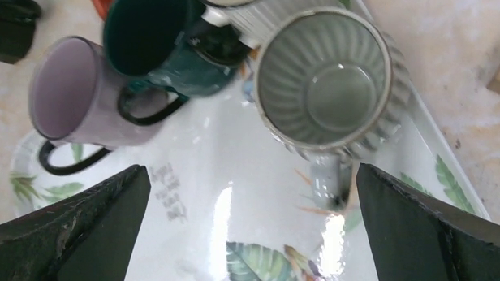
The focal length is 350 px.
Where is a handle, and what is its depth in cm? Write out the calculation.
Position in the image: (329, 169)
Edge pixels: (330, 155), (333, 210)
Apparent size = √((333 − 330)² + (210 − 155)²) = 55 px
Actual size ≈ 3.4 cm
Distance from the camera = focal length × actual size / apparent size = 350 × 3.4 / 55 = 21.6 cm
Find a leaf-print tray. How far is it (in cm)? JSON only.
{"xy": [240, 253], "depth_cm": 30.0}
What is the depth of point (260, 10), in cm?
22.1
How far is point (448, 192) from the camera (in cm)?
24.3
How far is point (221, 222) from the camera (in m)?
0.310
